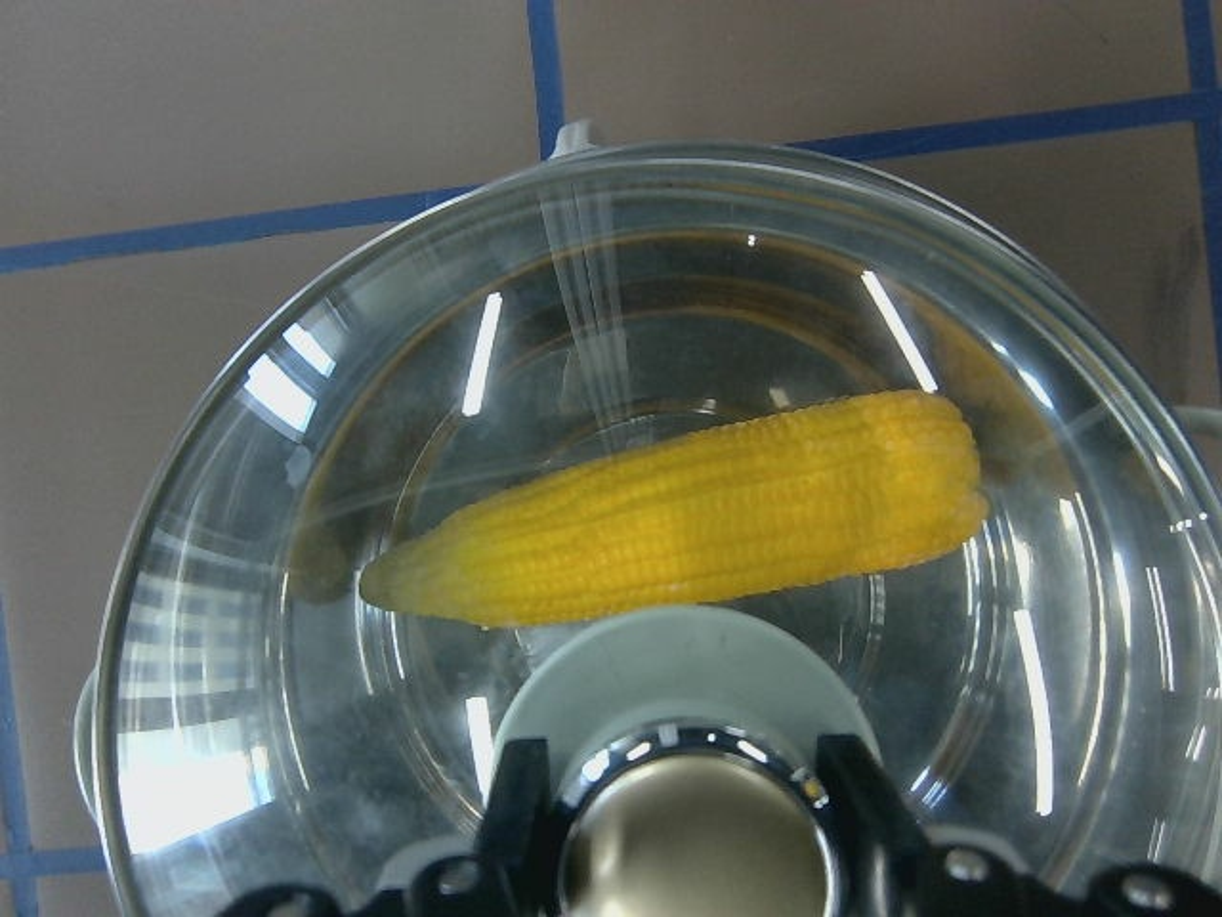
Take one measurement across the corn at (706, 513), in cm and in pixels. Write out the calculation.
Real size ≈ 17.6 cm
Edges: (362, 578), (977, 463)
Size in pixels = √((977 - 362)² + (578 - 463)²) = 626 px
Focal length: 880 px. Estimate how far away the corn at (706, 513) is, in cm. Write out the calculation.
Depth = focal length × real size / size in pixels = 880 × 17.6 / 626 = 24.7 cm
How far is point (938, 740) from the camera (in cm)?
27.0
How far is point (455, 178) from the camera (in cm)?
33.3
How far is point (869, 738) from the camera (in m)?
0.154
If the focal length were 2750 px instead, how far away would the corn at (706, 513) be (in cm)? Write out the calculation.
Depth = focal length × real size / size in pixels = 2750 × 17.6 / 626 = 77.3 cm
